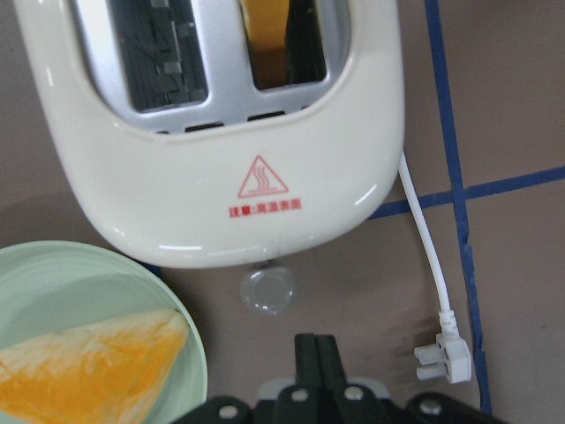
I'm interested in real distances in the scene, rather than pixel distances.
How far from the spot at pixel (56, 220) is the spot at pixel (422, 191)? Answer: 10.5 in.
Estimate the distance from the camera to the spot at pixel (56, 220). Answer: 11.3 in.
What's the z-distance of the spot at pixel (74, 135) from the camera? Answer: 5.3 in.
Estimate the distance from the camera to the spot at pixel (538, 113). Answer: 12.3 in.
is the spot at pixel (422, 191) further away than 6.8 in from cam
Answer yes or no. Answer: Yes.
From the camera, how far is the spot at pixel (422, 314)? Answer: 12.8 in.
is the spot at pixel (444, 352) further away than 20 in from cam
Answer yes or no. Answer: No.
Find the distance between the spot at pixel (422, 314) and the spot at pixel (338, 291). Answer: 2.8 in.
